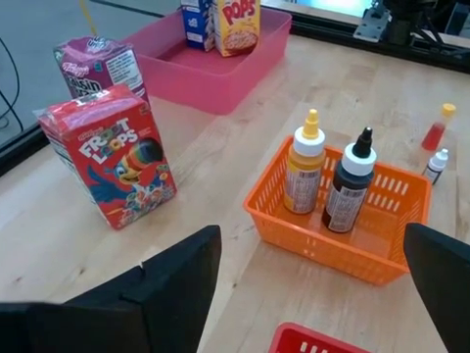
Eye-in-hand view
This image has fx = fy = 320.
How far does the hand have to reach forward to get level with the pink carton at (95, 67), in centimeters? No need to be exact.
roughly 23 centimeters
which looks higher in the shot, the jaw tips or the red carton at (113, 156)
the red carton at (113, 156)
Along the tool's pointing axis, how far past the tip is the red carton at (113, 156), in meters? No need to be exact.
roughly 0.16 meters
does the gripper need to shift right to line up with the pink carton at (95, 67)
no
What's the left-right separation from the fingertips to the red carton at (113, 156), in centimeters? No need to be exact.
left 16 centimeters
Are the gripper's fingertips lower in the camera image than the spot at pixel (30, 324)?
no
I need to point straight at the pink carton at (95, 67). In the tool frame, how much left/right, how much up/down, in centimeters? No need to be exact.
left 19 centimeters and up 5 centimeters
